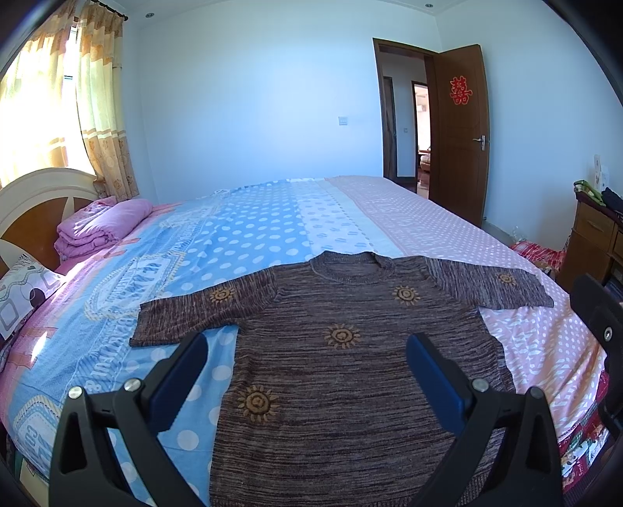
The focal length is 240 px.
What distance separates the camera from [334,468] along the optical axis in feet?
0.602

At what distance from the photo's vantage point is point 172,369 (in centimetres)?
7.5

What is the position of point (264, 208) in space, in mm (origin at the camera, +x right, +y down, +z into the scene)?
(-167, -239, 968)

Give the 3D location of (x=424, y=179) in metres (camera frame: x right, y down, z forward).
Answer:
(2.282, -1.646, 3.924)

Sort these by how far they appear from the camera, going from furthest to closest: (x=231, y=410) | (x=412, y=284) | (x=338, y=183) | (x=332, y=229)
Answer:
(x=338, y=183), (x=332, y=229), (x=412, y=284), (x=231, y=410)

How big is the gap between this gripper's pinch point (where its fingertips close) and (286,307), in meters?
0.298

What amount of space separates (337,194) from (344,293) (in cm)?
72.1

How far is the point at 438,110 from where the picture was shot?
6.705 feet

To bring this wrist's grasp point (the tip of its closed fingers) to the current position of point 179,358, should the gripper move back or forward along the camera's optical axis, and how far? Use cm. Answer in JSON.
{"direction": "back", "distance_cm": 4.9}

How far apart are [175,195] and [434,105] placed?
10.505ft

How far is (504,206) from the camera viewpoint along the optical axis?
163.7 cm

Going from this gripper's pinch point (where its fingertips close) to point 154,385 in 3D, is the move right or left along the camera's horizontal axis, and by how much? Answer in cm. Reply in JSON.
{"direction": "left", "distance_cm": 5.3}

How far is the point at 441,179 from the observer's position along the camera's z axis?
2412 mm

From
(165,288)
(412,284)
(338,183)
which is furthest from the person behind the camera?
(338,183)

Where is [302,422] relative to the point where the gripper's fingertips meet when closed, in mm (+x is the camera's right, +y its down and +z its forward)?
(-2, 147, 105)

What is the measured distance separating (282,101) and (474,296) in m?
2.345

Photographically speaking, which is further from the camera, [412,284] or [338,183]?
[338,183]

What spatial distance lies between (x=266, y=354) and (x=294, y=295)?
5.65 inches

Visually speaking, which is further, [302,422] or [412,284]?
[412,284]

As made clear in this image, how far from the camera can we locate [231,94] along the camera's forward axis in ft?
5.981

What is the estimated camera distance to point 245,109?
192.3cm

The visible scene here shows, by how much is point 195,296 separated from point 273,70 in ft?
7.730

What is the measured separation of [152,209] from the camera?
1.301 metres

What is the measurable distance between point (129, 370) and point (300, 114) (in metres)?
2.409

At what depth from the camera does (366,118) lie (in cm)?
207.4

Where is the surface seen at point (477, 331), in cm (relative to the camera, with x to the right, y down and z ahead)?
(28.1, 10.6, 30.1)

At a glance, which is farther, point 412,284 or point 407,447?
point 412,284
